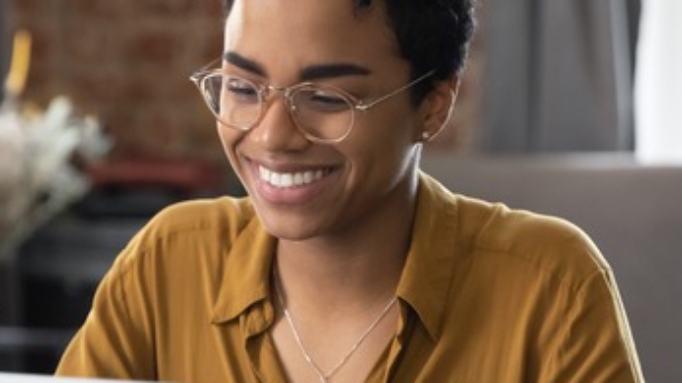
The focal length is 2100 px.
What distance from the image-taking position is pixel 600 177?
3864 mm

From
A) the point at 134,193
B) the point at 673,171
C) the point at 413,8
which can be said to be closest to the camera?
the point at 413,8

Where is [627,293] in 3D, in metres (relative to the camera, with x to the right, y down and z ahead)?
(0.52, 0.18, 3.79)

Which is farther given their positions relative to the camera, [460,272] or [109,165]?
[109,165]

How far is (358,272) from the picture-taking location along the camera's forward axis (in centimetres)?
201

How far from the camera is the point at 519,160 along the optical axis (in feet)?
13.2

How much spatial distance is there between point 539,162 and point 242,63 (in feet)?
7.01

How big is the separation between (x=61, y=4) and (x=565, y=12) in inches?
55.9

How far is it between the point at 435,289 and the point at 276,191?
183mm

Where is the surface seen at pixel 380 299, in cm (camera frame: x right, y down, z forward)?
(4, 10, 200)

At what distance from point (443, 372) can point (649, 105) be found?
265cm

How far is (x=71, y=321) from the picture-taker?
4.56m

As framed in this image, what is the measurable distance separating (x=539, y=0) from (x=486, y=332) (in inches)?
95.8

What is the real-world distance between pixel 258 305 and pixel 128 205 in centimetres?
255

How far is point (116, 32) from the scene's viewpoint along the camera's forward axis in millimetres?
5080

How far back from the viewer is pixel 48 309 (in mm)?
4588

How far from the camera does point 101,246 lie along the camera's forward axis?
447cm

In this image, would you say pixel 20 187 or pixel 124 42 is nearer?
pixel 20 187

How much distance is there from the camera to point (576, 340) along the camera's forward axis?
6.27 ft

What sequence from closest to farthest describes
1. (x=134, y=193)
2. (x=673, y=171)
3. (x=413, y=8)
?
(x=413, y=8) < (x=673, y=171) < (x=134, y=193)

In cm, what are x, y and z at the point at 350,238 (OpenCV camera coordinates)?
(1, 4, 200)

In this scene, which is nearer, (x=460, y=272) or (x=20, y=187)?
(x=460, y=272)

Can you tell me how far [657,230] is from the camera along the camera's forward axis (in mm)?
3781
